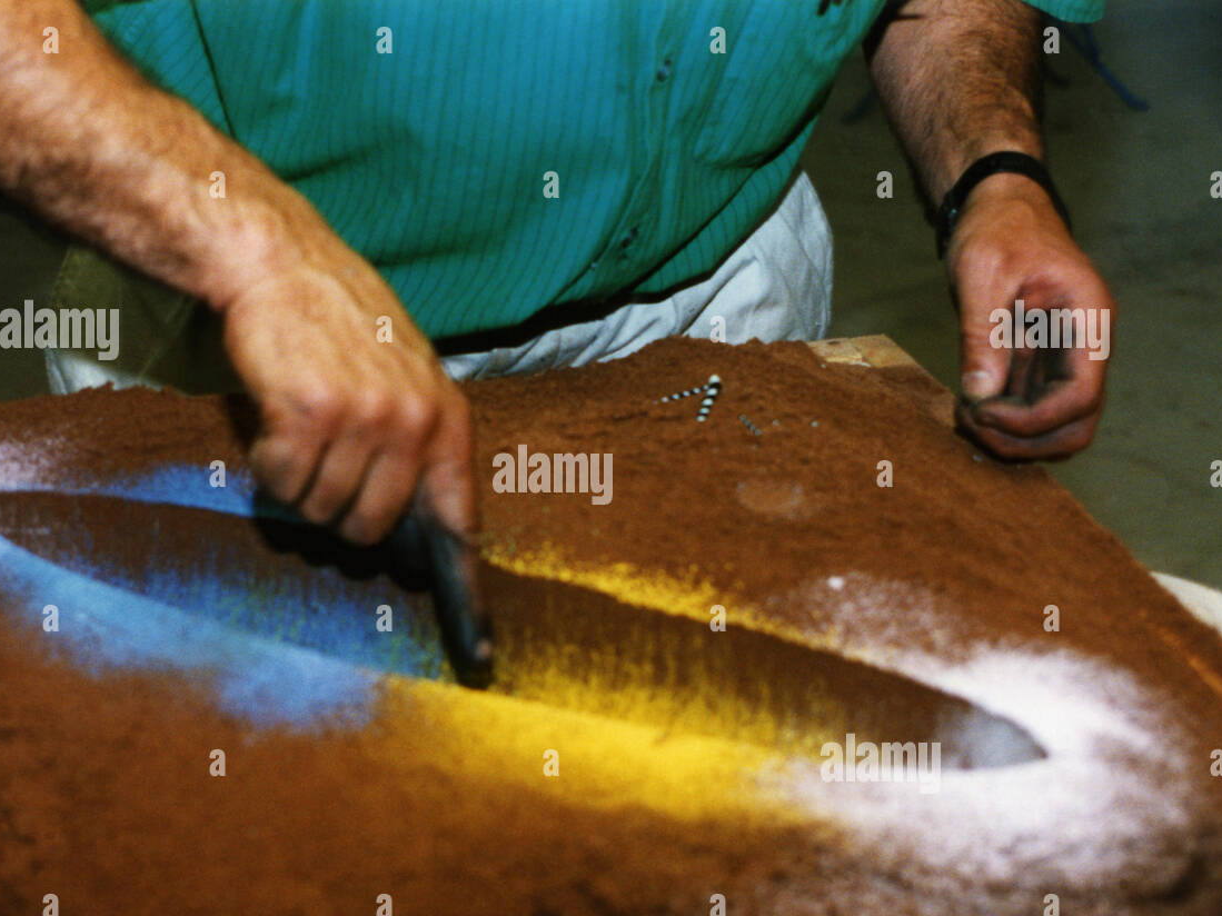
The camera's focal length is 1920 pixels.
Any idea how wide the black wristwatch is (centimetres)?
6.5
